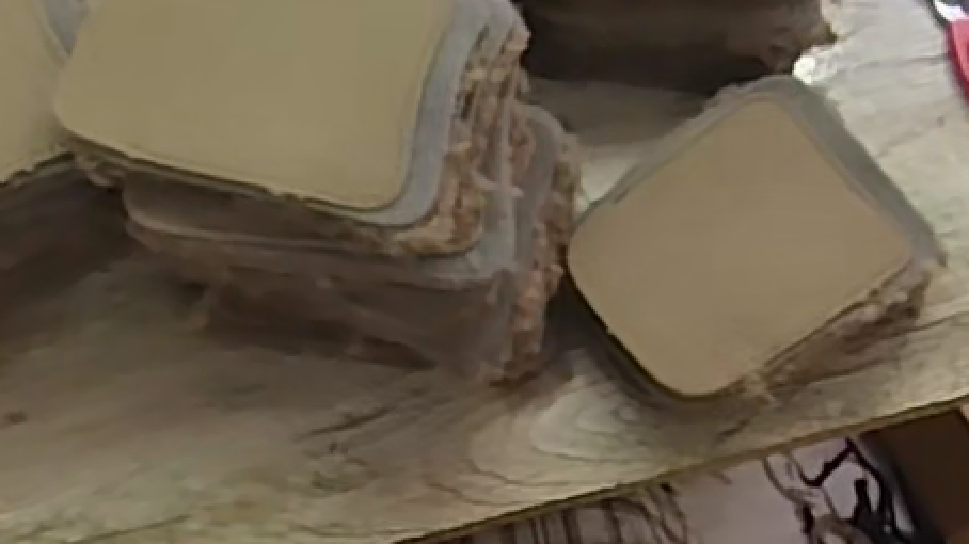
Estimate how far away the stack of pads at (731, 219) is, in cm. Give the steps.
Opposite edges: (626, 356), (874, 159)
Physical span: about 12.0 cm
Apparent span = sqrt((874 - 626)^2 + (356 - 159)^2) = 317 px
Focal length: about 1220 px
Depth = focal length * physical span / apparent span = 1220 * 12.0 / 317 = 46.2 cm
